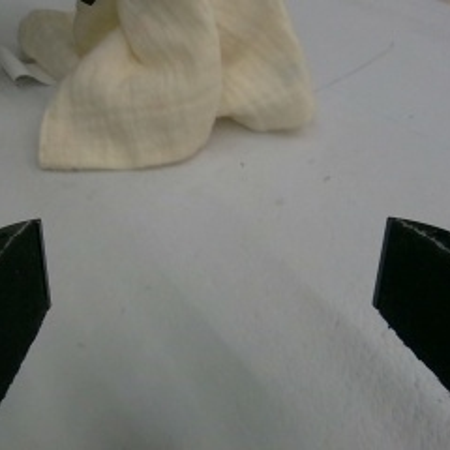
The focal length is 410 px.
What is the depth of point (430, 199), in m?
0.202
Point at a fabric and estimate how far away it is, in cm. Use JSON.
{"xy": [164, 64], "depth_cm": 21.2}
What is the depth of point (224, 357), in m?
0.148
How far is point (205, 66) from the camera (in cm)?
21.4
